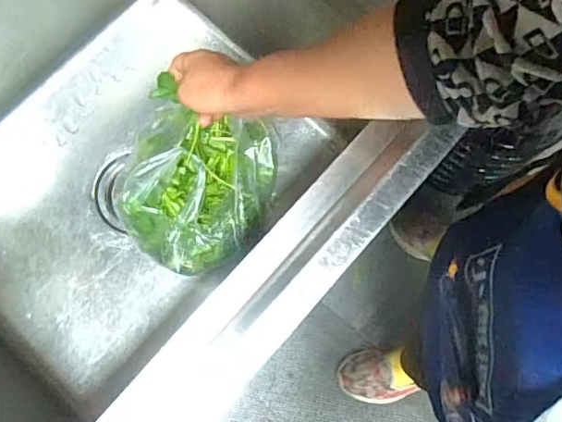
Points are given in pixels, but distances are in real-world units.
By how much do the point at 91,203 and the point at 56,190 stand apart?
0.052m

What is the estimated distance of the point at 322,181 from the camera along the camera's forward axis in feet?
1.495

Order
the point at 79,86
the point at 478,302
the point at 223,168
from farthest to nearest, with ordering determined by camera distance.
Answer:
the point at 79,86
the point at 223,168
the point at 478,302

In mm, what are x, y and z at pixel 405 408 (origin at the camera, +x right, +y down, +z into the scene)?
(270, 430, 1162)

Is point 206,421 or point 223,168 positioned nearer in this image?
point 223,168

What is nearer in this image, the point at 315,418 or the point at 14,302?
the point at 14,302

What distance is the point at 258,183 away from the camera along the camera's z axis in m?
0.622

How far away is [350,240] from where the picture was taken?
44.2 cm

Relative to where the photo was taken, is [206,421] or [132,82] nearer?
[132,82]

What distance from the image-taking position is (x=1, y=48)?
617 mm

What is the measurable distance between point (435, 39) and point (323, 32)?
0.741 ft

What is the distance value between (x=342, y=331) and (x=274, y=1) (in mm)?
812

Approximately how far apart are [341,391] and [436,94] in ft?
3.057

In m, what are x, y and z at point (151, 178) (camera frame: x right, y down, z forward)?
(-0.144, -0.036, 0.571)

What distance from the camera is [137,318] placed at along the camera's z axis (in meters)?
0.660

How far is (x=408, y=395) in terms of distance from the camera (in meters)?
1.162

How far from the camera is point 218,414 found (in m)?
1.139

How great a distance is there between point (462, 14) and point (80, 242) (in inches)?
21.19

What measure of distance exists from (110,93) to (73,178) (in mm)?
129

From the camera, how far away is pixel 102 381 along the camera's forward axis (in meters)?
0.629

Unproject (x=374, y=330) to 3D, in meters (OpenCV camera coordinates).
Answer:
(0.209, 0.268, 1.189)

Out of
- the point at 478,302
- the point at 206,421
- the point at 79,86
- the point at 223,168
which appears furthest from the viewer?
the point at 206,421

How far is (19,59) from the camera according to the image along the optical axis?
651mm
